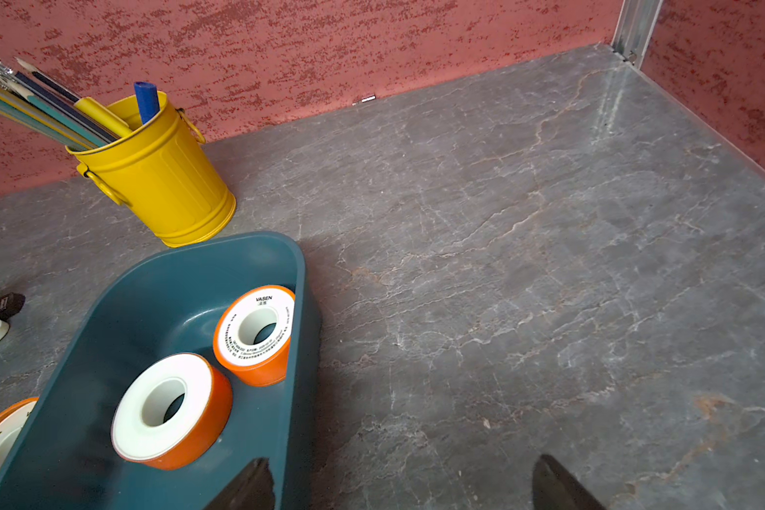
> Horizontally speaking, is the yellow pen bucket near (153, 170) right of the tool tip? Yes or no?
No
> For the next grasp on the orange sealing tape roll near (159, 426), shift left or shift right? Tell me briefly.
Left!
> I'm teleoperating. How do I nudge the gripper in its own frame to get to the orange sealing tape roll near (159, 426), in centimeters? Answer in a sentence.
It's 15.8 cm to the left, 8.5 cm down and 9.3 cm forward in the gripper's frame.
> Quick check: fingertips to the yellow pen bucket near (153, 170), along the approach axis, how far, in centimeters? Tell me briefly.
Still 25.2 cm.
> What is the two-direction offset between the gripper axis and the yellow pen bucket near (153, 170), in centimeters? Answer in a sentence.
Aligning the claw with the yellow pen bucket near (153, 170) in the gripper's own frame takes 22.6 cm to the left and 4.3 cm up.
